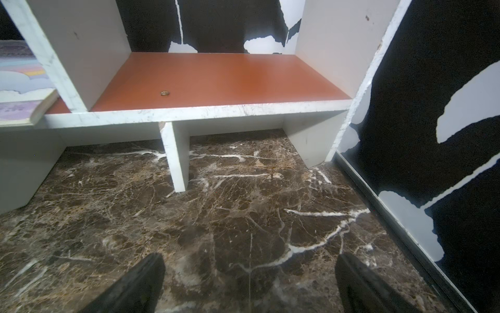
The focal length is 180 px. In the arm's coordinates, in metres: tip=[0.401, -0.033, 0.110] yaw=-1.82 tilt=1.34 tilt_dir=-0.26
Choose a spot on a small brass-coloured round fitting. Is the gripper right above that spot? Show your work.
Small brass-coloured round fitting: at (164, 93)
Going straight down, the gripper lands at: (244, 310)
Offset right in the picture ≈ -0.076 m
Offset up in the picture ≈ 0.114 m
Picture right, in the arm's axes = (cos(yaw), sin(yaw)) = (cos(-1.82), sin(-1.82)) = (-0.247, -0.969)
Picture up, in the arm's axes = (-sin(yaw), cos(yaw)) = (0.969, -0.247)
Move = offset right * picture right + offset up * picture up = -0.076 * (-0.247, -0.969) + 0.114 * (0.969, -0.247) = (0.129, 0.045) m
Goal = tip + move = (0.401, -0.033) + (0.129, 0.045) = (0.530, 0.012) m
Length of the move = sqrt(0.129^2 + 0.045^2) = 0.137 m
Lined up (within 0.02 m)? 0.137 >= 0.02, so no
